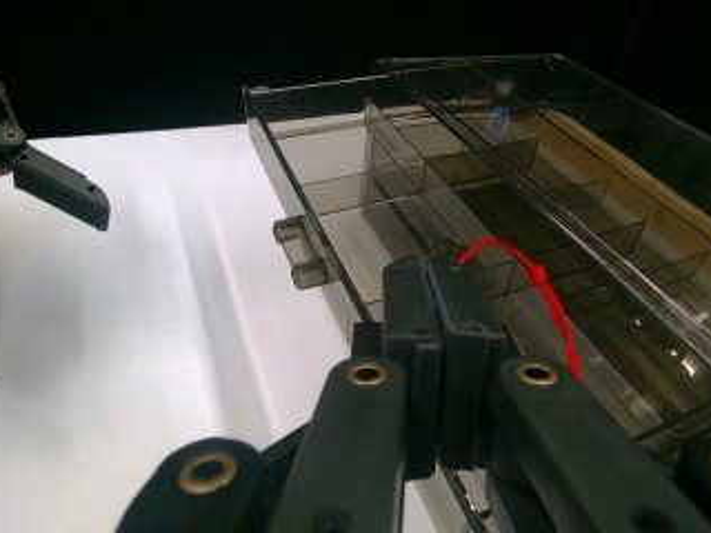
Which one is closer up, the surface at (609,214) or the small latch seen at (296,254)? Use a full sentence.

Between the surface at (609,214) and the small latch seen at (296,254), the one more in the foreground is the small latch seen at (296,254).

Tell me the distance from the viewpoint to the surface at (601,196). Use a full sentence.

In camera coordinates, the surface at (601,196) has a depth of 28.1 centimeters.

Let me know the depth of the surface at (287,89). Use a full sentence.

From the viewpoint of this photo, the surface at (287,89) is 24.5 centimeters away.

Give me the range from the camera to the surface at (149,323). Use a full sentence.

Along the camera's viewing axis, the surface at (149,323) is 25.5 centimeters out.

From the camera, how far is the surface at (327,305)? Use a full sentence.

The z-distance from the camera to the surface at (327,305) is 27.0 centimeters.

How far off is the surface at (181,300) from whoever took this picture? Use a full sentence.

In camera coordinates, the surface at (181,300) has a depth of 26.7 centimeters.

